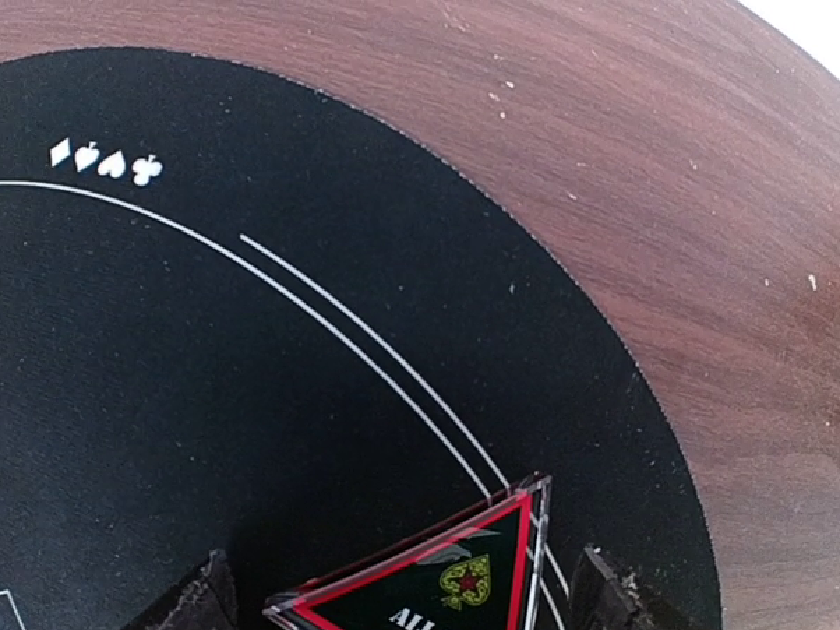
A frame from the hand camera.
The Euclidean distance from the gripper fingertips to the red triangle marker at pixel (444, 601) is 0.01 meters.
